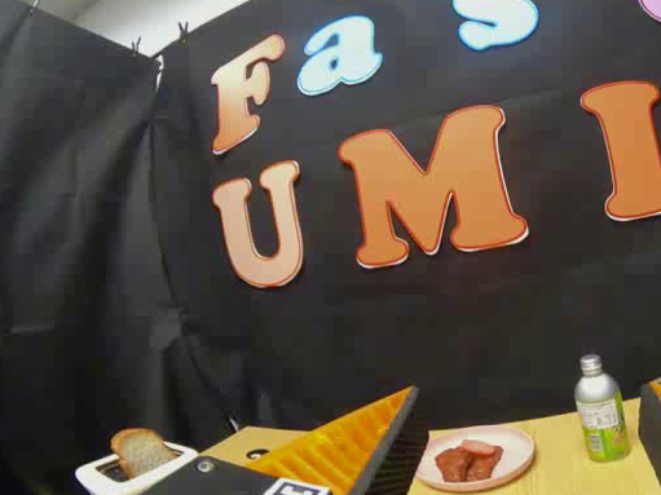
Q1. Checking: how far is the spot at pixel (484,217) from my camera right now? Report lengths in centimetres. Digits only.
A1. 76.7

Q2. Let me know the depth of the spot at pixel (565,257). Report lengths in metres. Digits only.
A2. 0.693

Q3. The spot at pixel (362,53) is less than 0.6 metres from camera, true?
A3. No

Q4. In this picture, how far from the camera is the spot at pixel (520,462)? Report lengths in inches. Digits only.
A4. 20.7

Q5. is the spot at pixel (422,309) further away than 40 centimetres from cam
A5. Yes

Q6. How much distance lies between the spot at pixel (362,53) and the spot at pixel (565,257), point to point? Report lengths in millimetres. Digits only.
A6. 699

